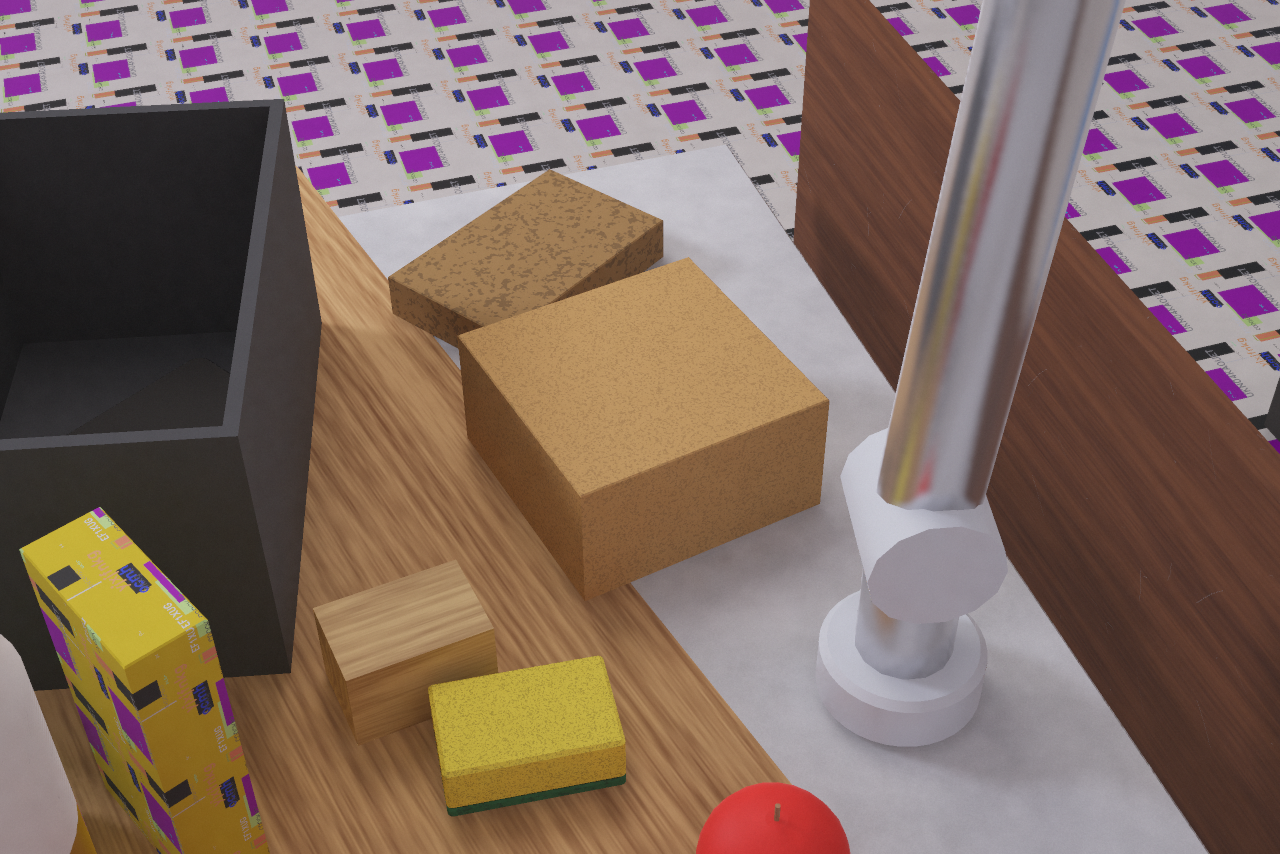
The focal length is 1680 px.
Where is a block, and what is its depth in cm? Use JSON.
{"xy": [403, 647], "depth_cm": 83.8}
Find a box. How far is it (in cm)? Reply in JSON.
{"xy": [642, 424], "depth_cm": 91.5}
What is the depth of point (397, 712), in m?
0.854
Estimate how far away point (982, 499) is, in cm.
77.6
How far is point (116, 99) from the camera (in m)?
2.929
